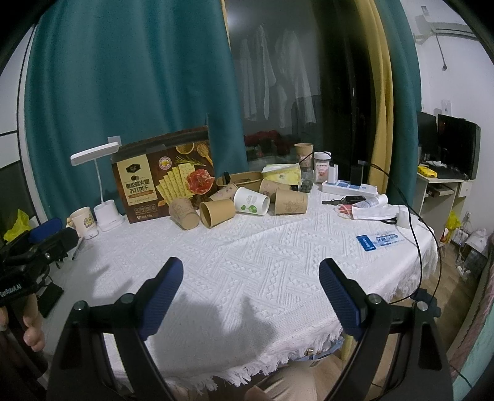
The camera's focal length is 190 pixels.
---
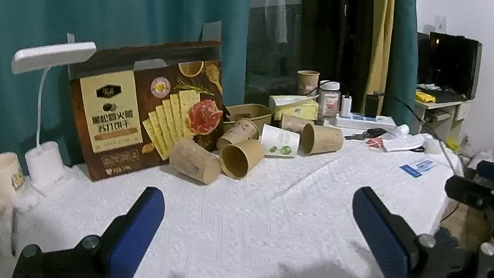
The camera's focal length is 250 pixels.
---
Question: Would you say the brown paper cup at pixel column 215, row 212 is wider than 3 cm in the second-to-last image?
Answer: Yes

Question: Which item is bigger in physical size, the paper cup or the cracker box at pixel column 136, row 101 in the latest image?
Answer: cracker box

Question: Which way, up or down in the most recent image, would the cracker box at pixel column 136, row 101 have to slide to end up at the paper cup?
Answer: down

